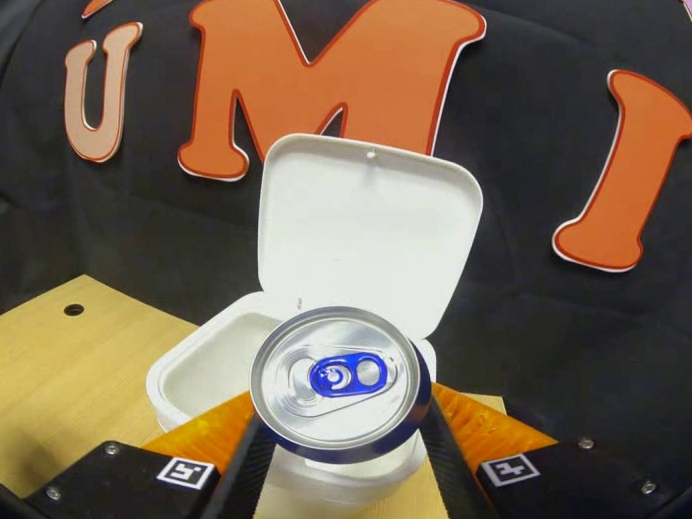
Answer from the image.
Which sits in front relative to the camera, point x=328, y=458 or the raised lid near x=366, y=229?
Point x=328, y=458.
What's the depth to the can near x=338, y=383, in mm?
107 millimeters.
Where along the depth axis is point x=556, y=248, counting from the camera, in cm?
34.0 centimeters.
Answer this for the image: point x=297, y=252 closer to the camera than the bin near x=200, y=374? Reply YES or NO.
NO.
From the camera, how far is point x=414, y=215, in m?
0.260 meters.
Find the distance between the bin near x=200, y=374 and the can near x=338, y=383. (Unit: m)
0.196 meters.
